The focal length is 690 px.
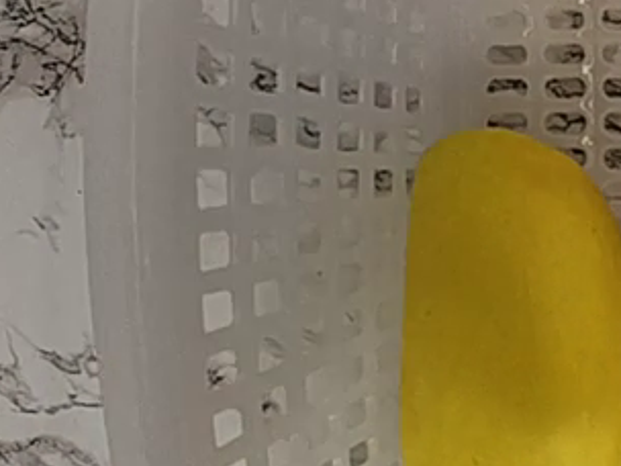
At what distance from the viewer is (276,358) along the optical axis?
0.134 meters

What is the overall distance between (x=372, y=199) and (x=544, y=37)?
67 millimetres

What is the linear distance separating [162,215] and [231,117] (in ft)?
0.076

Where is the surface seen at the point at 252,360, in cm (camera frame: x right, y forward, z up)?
(-1.1, 12.8, -2.4)

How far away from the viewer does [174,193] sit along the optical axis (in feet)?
0.364

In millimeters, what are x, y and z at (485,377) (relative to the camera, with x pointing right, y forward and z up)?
(35, 135, -29)

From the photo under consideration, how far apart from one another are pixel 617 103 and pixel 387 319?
0.084 meters

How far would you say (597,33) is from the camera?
16.8 centimetres

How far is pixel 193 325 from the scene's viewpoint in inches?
4.54

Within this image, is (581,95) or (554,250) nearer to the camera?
(554,250)

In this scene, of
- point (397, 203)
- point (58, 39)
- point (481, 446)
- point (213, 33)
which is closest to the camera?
point (213, 33)

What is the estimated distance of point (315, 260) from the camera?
144 mm

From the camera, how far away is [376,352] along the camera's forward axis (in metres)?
0.163

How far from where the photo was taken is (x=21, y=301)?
0.853 feet

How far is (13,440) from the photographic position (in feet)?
0.889

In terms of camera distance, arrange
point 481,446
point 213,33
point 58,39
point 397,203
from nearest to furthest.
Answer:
point 213,33 < point 481,446 < point 397,203 < point 58,39

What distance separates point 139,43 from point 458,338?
8.5cm

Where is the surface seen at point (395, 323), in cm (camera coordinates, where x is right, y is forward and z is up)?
(2.1, 16.9, -2.3)

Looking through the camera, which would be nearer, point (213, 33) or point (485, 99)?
point (213, 33)

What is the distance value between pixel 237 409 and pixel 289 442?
0.060 feet

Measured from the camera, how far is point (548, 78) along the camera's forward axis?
17.4cm

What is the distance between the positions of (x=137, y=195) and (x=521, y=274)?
0.245ft

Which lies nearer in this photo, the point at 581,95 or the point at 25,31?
the point at 581,95
